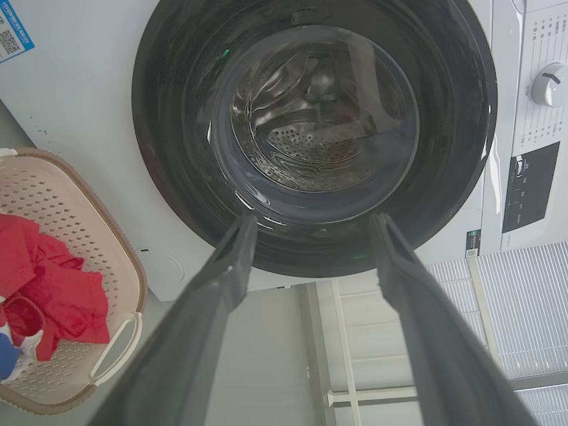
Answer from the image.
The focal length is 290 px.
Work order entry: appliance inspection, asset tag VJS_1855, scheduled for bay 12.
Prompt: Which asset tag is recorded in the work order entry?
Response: VJS_1855

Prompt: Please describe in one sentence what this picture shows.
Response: A gripper's two dark fingers are in front of a white front-loading washing machine, with a basket of mostly red clothing beside it and a white slatted rack nearby.

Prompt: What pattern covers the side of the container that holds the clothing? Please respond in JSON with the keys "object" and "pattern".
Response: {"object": "laundry basket", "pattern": "rows of small holes"}

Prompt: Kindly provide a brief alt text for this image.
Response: Gripper facing a front-loading washing machine

Prompt: How far is the point at (475, 96) from where the picture was taken? Answer in cm.
Response: ~34.0 centimetres.

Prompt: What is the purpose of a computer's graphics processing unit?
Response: It performs many calculations in parallel, chiefly to render images and video.

